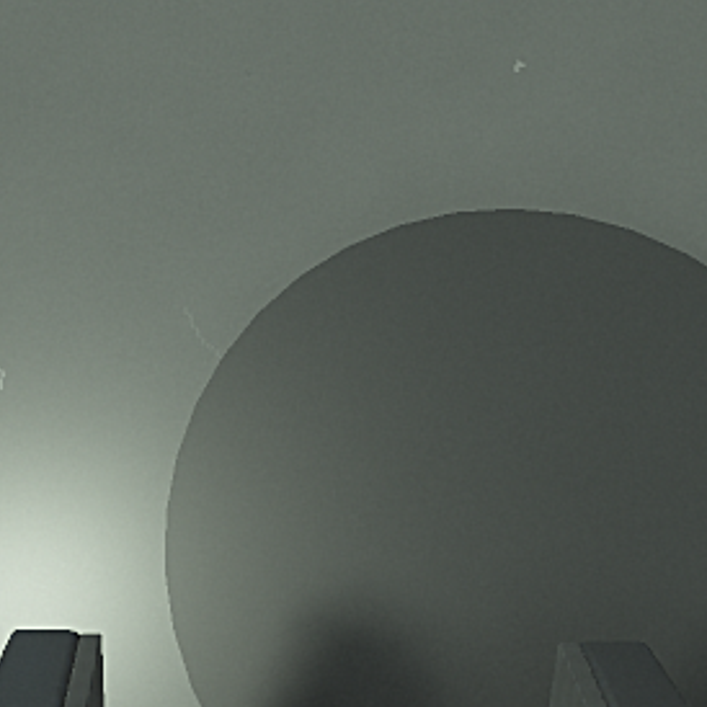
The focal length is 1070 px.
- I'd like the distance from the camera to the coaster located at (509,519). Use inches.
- The z-distance from the camera to the coaster located at (509,519) is 6.0 inches.
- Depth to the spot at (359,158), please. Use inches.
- Relative to the camera, the spot at (359,158) sits at a depth of 6.7 inches.
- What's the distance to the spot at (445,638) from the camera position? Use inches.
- In camera coordinates, the spot at (445,638) has a depth of 5.9 inches.
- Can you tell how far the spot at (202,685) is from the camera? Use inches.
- From the look of it, the spot at (202,685) is 6.1 inches from the camera.
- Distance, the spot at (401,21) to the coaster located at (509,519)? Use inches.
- The actual distance between the spot at (401,21) and the coaster located at (509,519) is close to 3.2 inches.
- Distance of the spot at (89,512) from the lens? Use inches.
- The camera is separated from the spot at (89,512) by 6.5 inches.
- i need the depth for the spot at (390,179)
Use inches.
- In this image, the depth of the spot at (390,179) is roughly 6.7 inches.
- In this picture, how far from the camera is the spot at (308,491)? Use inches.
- The camera is separated from the spot at (308,491) by 6.2 inches.
